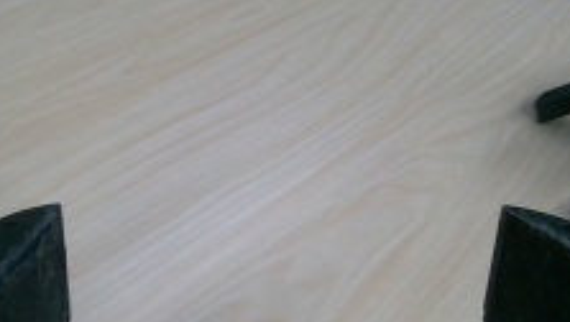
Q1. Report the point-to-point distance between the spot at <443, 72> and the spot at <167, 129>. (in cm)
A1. 22.3 centimetres

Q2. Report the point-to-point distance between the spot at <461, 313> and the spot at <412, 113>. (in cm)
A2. 15.0 centimetres

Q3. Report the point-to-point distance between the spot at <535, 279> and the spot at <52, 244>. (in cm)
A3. 7.6 centimetres

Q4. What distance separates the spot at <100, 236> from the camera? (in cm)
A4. 27.8 centimetres

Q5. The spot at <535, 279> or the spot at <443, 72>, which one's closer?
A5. the spot at <535, 279>

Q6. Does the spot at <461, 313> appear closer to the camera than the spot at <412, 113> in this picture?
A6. yep

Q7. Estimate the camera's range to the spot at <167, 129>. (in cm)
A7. 33.4 centimetres

